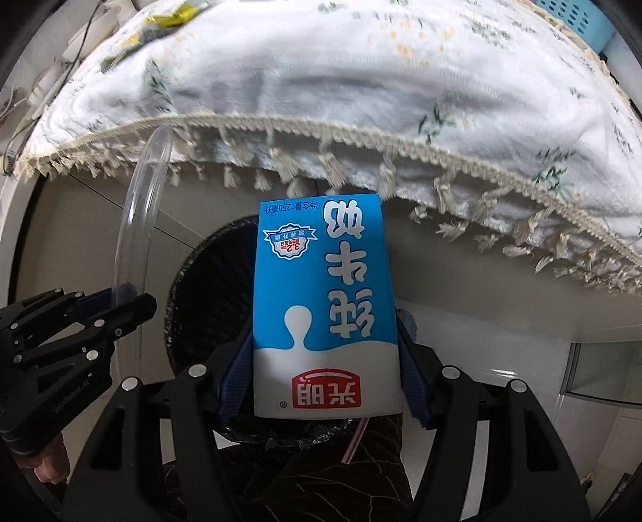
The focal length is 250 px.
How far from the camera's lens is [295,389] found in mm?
92

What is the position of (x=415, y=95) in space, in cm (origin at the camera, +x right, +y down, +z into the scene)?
(3.3, -6.2, 7.3)

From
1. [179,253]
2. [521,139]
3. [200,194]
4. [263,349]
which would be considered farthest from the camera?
[179,253]

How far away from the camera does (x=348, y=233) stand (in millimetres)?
117

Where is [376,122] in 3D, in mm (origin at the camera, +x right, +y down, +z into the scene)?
(20, -58, 90)

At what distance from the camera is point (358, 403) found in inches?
3.49

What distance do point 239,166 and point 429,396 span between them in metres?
0.181

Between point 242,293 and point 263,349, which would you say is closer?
point 263,349

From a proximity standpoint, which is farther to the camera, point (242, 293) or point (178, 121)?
point (242, 293)

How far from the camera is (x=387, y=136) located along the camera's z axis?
0.304ft

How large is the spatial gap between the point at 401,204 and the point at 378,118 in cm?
11.1

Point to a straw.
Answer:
(354,437)

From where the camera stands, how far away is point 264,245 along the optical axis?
0.385ft

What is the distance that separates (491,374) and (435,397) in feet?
3.234

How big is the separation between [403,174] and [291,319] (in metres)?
0.090

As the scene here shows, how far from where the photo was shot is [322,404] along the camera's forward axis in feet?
0.293

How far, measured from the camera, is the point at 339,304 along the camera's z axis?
10.5 centimetres

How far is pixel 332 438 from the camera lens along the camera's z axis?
0.224 m
